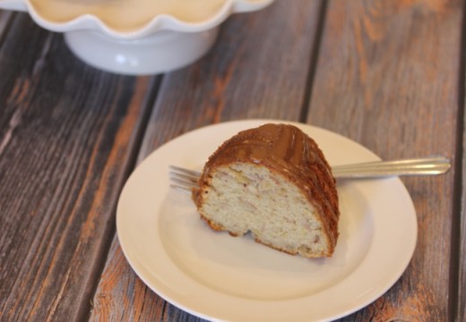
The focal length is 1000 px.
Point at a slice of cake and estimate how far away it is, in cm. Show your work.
Location: (271, 191)
Edges: (209, 157), (336, 225)
Apparent size = √((336 − 209)² + (225 − 157)²) = 144 px
Real size ≈ 8.6 cm
Distance from the camera = focal length × real size / apparent size = 1000 × 8.6 / 144 = 59.7 cm
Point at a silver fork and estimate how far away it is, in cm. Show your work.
Location: (341, 170)
Edges: (172, 178), (449, 165)
Apparent size = √((449 − 172)² + (178 − 165)²) = 277 px
Real size ≈ 17.8 cm
Distance from the camera = focal length × real size / apparent size = 1000 × 17.8 / 277 = 64.3 cm
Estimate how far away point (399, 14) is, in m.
0.83
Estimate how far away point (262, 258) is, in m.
0.61
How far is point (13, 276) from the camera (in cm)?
61.6
